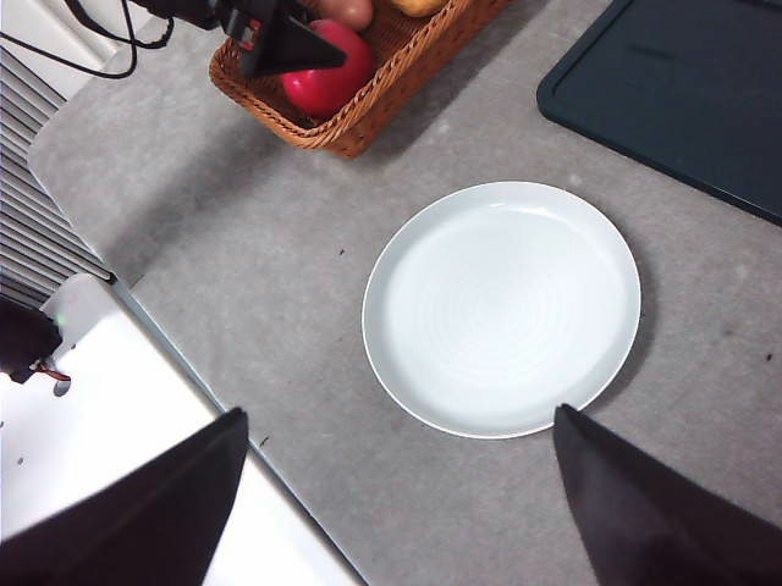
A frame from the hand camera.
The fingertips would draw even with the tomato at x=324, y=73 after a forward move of 380 mm.
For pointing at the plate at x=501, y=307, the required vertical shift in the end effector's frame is down.
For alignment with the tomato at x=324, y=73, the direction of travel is left.
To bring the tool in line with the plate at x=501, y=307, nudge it right.
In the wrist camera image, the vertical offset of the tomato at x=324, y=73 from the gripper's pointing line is 75 mm up.
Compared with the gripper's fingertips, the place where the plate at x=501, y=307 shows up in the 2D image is higher.
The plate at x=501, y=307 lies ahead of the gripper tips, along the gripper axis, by 246 mm.
